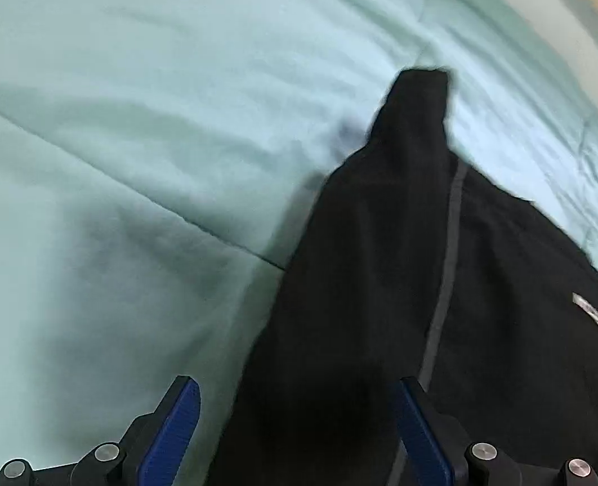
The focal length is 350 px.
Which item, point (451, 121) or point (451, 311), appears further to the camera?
point (451, 121)

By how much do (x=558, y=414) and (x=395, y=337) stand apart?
132 mm

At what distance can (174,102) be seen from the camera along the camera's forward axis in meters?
0.210

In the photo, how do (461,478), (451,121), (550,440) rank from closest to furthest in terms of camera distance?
(461,478) → (550,440) → (451,121)

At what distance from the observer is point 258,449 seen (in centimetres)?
13.5

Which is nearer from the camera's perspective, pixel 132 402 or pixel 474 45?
pixel 132 402

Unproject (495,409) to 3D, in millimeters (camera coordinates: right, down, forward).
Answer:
(109, 88, 153)

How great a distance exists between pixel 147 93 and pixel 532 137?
0.490 metres

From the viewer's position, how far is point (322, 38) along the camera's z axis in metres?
0.288

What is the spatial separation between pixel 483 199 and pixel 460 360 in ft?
0.365

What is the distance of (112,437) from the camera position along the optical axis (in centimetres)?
13.6

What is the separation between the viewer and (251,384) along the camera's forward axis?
0.489 feet

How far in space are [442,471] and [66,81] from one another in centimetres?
28.5

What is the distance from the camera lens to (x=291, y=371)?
146 mm

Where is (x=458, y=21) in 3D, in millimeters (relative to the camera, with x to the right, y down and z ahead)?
(237, -347, 413)

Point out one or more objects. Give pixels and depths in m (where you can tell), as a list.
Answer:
- folded black garment (419, 356)
- pale mint-green quilted comforter (81, 142): 0.179 m

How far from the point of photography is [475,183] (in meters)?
0.218

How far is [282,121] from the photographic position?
0.788 ft
